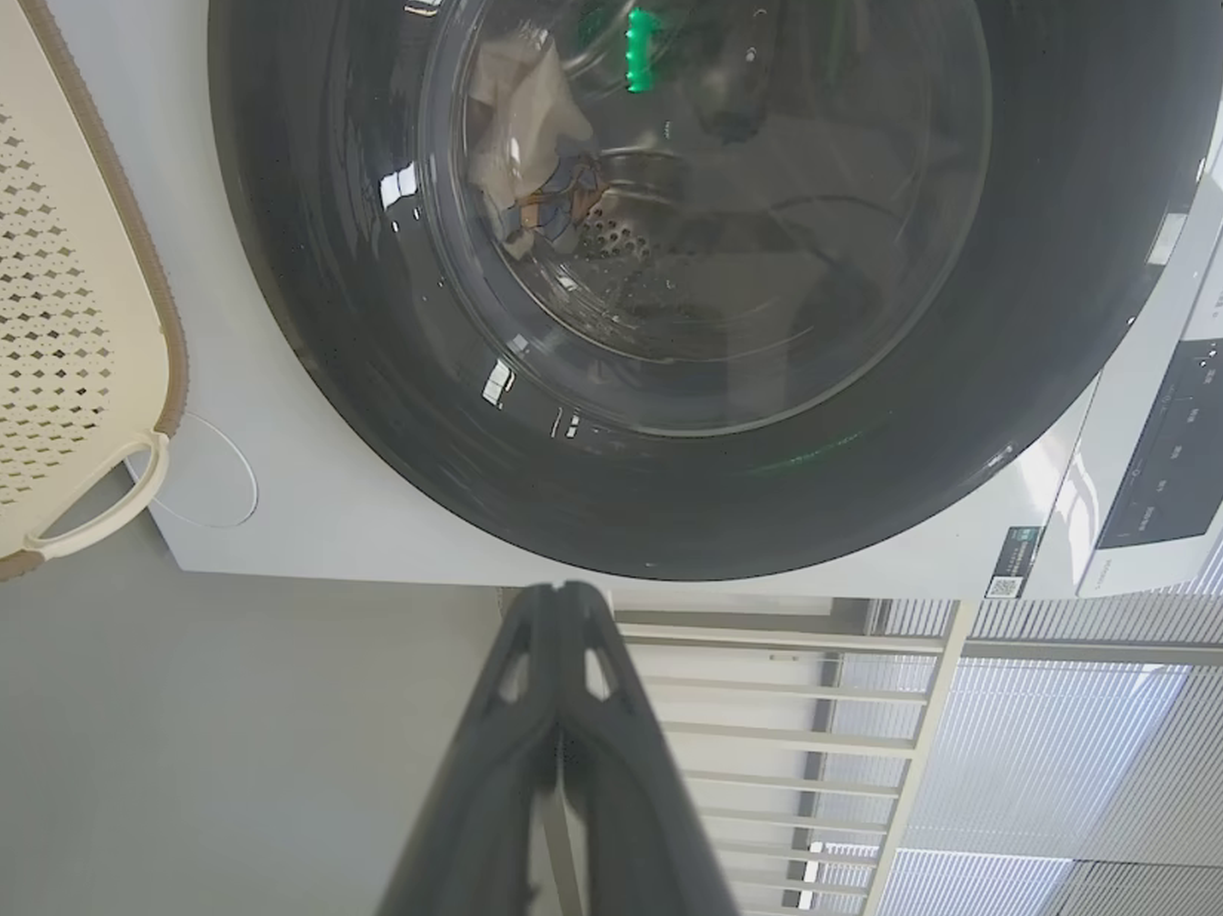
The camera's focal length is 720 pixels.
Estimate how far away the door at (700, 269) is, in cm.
35.0
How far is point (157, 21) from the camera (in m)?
0.352
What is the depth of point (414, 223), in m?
0.387
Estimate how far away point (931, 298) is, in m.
0.375
